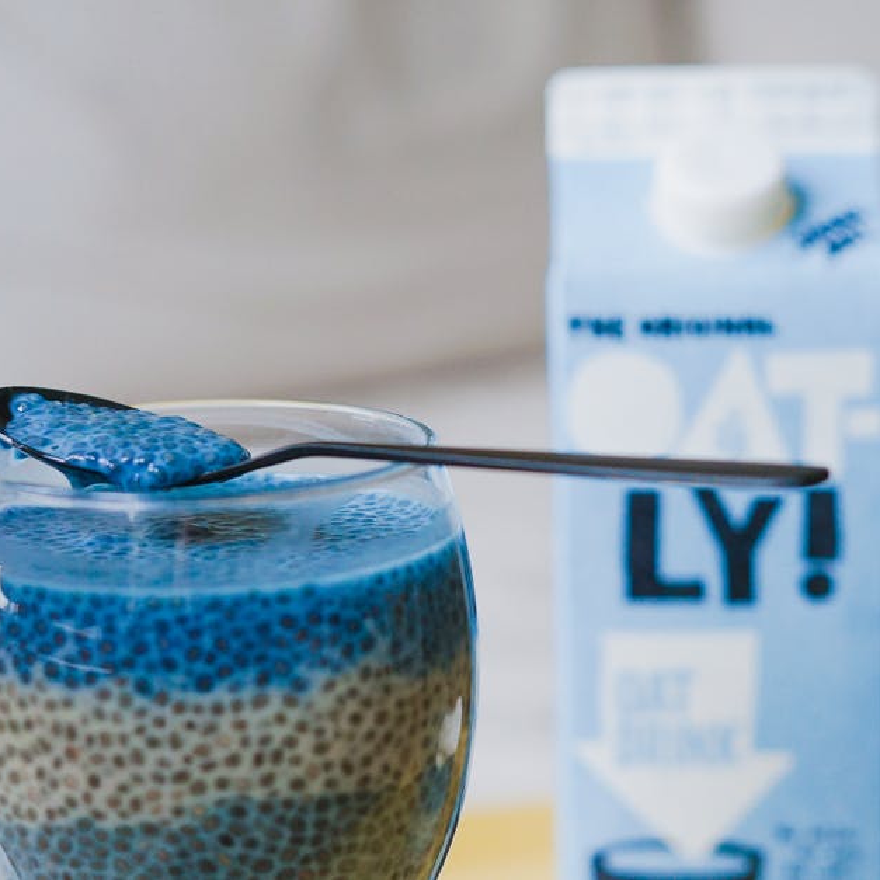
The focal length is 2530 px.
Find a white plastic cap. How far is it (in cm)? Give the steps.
Pixel: (720, 191)
Opposite edges: (649, 198), (788, 184)
Size in the image = sqrt((788 - 649)**2 + (198 - 184)**2) = 140 px
Actual size ~ 2.7 cm
Distance = focal length * actual size / size in the image = 2530 * 2.7 / 140 = 48.8 cm
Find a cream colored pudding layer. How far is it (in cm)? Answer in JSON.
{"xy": [197, 743], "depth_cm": 40.0}
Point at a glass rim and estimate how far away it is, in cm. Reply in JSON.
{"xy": [211, 500], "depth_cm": 40.0}
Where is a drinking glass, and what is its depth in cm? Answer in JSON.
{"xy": [208, 664], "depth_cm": 40.0}
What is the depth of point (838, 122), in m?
0.526
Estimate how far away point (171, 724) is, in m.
0.400
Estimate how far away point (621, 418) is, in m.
0.501
